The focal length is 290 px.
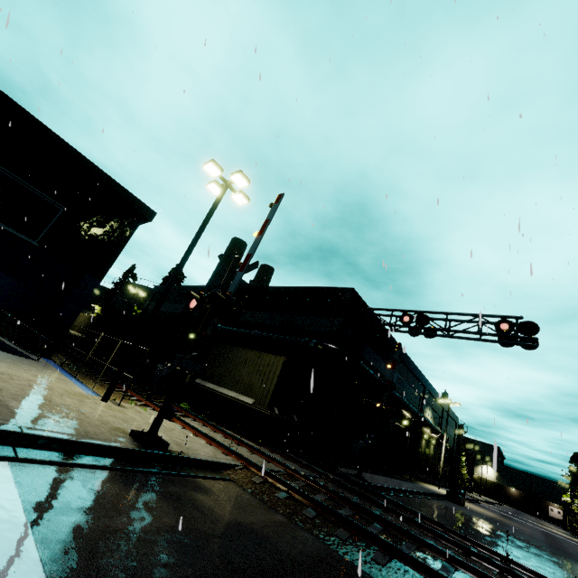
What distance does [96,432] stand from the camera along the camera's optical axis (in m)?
6.00

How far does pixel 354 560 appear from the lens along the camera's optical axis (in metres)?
5.10

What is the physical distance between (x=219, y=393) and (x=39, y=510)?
12.9 metres

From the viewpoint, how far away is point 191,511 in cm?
475

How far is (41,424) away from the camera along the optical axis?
5.25m

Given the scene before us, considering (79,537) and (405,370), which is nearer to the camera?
(79,537)

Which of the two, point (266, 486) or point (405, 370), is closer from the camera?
point (266, 486)

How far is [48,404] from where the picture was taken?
6699 millimetres

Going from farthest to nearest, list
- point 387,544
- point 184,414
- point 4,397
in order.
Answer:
point 184,414 → point 4,397 → point 387,544

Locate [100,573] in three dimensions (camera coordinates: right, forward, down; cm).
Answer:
(-180, 277, 272)

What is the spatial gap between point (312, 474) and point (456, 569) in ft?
17.2

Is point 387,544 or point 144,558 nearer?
point 144,558

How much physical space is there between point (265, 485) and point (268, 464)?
2.45m

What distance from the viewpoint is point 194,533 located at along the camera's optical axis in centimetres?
412

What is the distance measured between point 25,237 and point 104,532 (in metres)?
18.0

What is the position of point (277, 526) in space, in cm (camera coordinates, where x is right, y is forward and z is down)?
(-21, 548, 451)

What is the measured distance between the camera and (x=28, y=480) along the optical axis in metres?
3.86

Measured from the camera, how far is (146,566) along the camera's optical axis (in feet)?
10.1

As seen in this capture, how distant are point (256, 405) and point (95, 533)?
37.3 ft

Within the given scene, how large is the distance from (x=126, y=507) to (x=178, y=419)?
273 inches

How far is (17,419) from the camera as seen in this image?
5.03 metres

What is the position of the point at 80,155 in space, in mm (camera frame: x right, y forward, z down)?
(-11930, 16562, -7634)

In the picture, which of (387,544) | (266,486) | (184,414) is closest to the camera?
(387,544)
